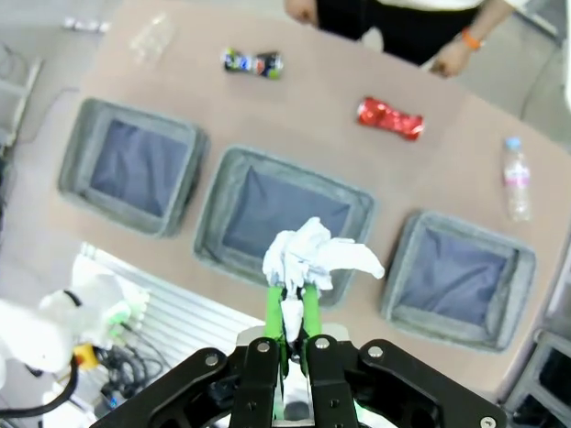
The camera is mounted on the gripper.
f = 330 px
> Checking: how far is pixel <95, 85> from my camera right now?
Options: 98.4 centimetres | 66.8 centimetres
66.8 centimetres
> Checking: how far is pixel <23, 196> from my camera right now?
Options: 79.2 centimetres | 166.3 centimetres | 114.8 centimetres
166.3 centimetres
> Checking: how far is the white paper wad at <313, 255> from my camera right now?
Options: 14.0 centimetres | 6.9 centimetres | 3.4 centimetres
14.0 centimetres
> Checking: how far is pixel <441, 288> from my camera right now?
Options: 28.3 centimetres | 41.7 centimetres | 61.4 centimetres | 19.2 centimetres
61.4 centimetres
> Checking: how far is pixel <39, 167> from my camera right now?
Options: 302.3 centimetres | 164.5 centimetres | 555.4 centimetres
164.5 centimetres
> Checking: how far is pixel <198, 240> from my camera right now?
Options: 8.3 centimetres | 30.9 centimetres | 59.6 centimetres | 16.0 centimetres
59.6 centimetres
